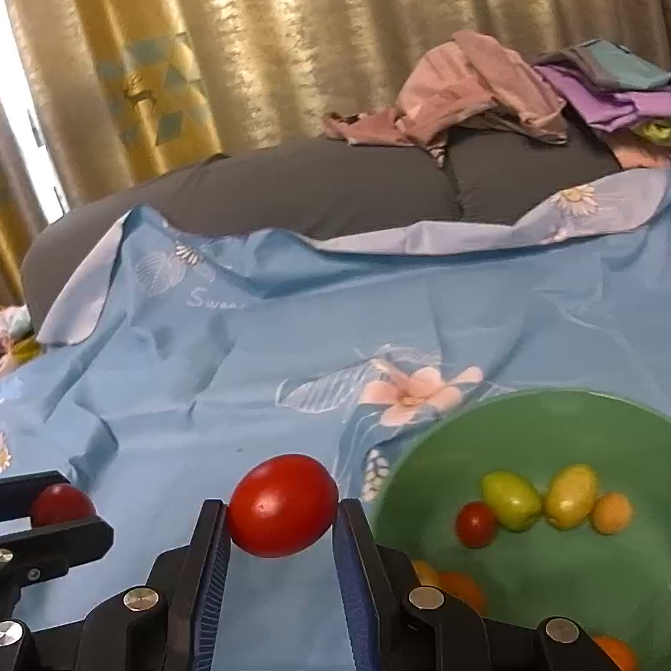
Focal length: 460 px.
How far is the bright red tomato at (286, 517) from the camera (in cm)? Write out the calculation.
Physical size ~ 2.5 cm
Opposite edges: (260, 464), (303, 550)
Size in pixels = sqrt((303 - 260)**2 + (550 - 464)**2) = 96 px
Distance = focal length * physical size / size in pixels = 460 * 2.5 / 96 = 12.0 cm
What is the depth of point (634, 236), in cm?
43.5
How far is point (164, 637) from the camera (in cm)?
7.3
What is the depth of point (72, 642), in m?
0.07
